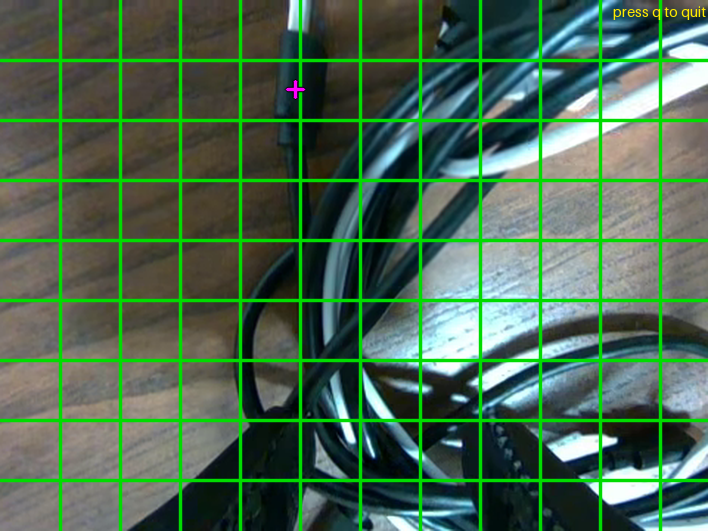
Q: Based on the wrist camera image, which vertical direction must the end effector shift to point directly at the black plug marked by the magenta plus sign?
Up.
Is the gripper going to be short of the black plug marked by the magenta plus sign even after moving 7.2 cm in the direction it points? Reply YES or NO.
NO.
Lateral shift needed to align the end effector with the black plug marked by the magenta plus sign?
Left 1.9 cm.
